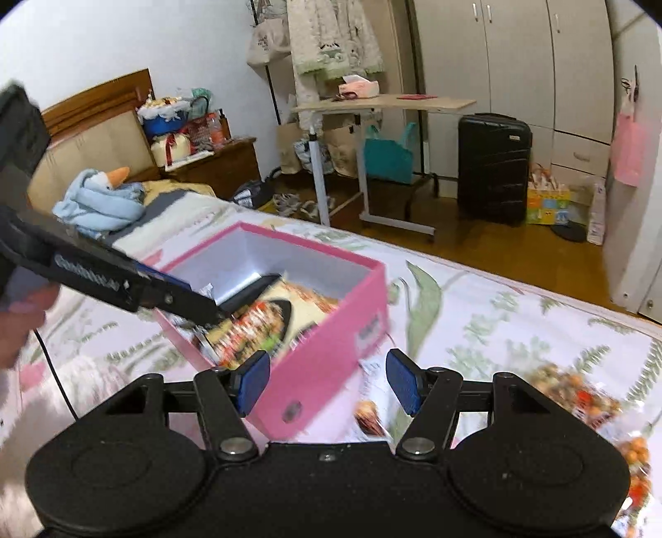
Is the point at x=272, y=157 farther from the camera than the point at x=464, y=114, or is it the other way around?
point at x=272, y=157
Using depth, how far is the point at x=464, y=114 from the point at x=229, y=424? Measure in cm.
172
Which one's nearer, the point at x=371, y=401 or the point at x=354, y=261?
point at x=371, y=401
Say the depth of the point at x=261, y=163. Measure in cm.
189
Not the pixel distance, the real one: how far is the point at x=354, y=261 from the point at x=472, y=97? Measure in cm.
147
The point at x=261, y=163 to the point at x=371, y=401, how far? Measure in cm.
191
